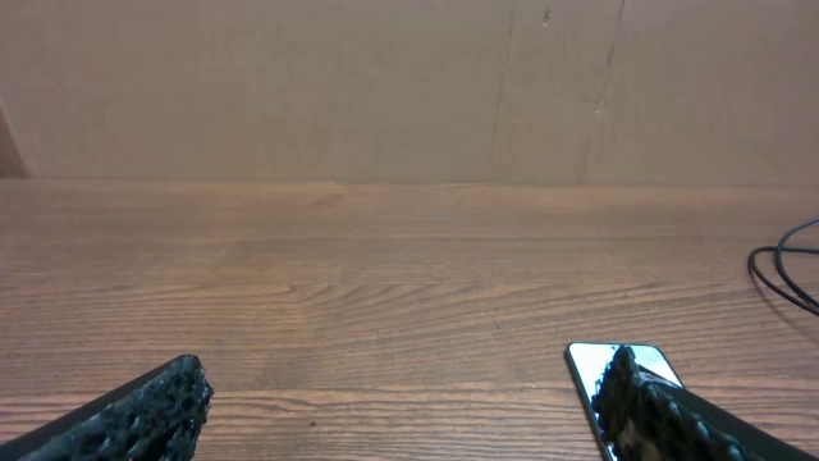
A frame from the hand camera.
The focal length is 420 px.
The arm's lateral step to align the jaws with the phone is 14.1 cm right.
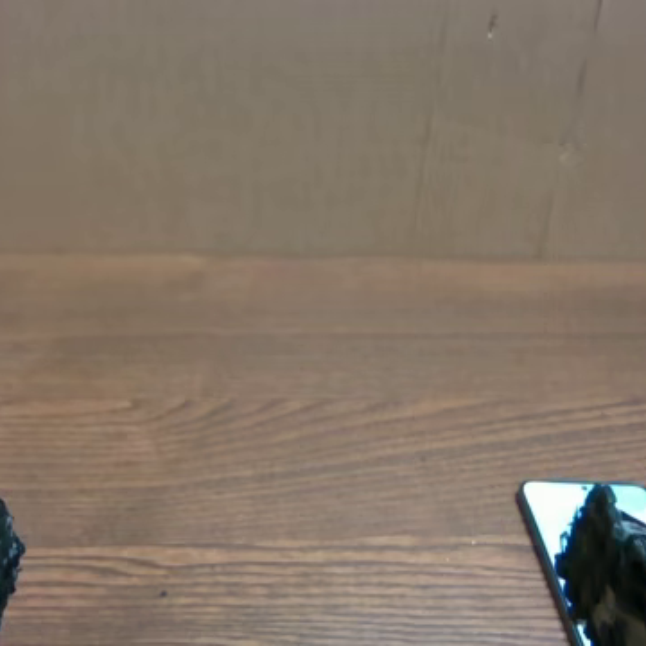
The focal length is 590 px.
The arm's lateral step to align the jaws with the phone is 14.1 cm right.
